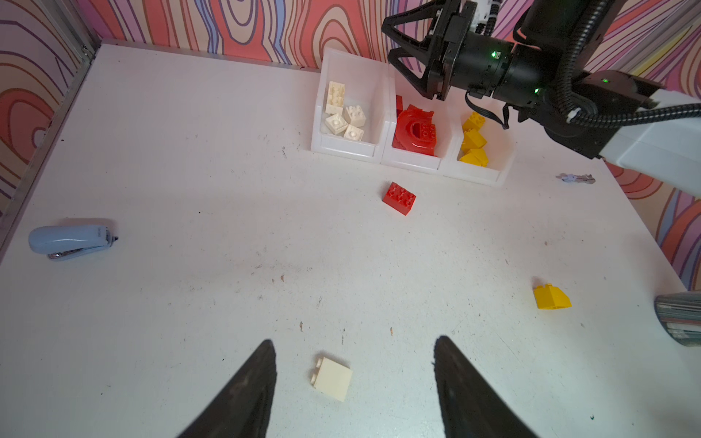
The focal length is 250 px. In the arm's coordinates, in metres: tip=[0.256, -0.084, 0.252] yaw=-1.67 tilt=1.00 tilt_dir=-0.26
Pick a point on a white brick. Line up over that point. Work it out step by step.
White brick: pixel (333, 379)
Spot straight below the gripper: (302, 360)
Gap right in the image ≈ 0.035 m
Gap up in the image ≈ -0.019 m
Image right, in the arm's axes = (cos(yaw), sin(yaw)) = (cos(-1.67), sin(-1.67)) = (-0.099, -0.995)
Image up, in the arm's axes = (-sin(yaw), cos(yaw)) = (0.995, -0.099)
Move = gap right · image right + gap up · image up = 0.035 · (-0.099, -0.995) + (-0.019) · (0.995, -0.099) = (-0.022, -0.033) m
New position = tip + move = (0.256, -0.084) + (-0.022, -0.033) = (0.234, -0.117) m
Length of the move = √((-0.022)² + (-0.033)²) = 0.040 m
Lined up before moving (within 0.02 m)? 0.040 ≥ 0.02, so no
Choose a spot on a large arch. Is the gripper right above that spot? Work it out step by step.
Large arch: pixel (409, 133)
Spot straight below the gripper: (302, 360)
Gap right in the image ≈ 0.154 m
Gap up in the image ≈ 0.339 m
Image right, in the arm's axes = (cos(yaw), sin(yaw)) = (cos(-1.67), sin(-1.67)) = (-0.099, -0.995)
Image up, in the arm's axes = (-sin(yaw), cos(yaw)) = (0.995, -0.099)
Move = gap right · image right + gap up · image up = 0.154 · (-0.099, -0.995) + 0.339 · (0.995, -0.099) = (0.322, -0.187) m
New position = tip + move = (0.256, -0.084) + (0.322, -0.187) = (0.578, -0.271) m
Length of the move = √(0.322² + (-0.187)²) = 0.372 m
Lined up (within 0.02 m)? 0.372 ≥ 0.02, so no
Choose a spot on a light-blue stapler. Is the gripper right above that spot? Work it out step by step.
Light-blue stapler: pixel (70, 241)
Spot straight below the gripper: (302, 360)
Gap right in the image ≈ -0.264 m
Gap up in the image ≈ 0.104 m
Image right, in the arm's axes = (cos(yaw), sin(yaw)) = (cos(-1.67), sin(-1.67)) = (-0.099, -0.995)
Image up, in the arm's axes = (-sin(yaw), cos(yaw)) = (0.995, -0.099)
Move = gap right · image right + gap up · image up = -0.264 · (-0.099, -0.995) + 0.104 · (0.995, -0.099) = (0.130, 0.252) m
New position = tip + move = (0.256, -0.084) + (0.130, 0.252) = (0.386, 0.168) m
Length of the move = √(0.130² + 0.252²) = 0.284 m
Lined up (within 0.02 m)? 0.284 ≥ 0.02, so no
